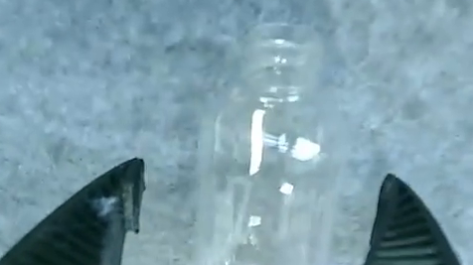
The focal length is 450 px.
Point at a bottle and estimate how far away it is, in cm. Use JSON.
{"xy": [267, 184], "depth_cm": 15.7}
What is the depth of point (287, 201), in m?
0.16
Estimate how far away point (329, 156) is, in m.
0.15
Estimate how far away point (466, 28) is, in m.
0.13
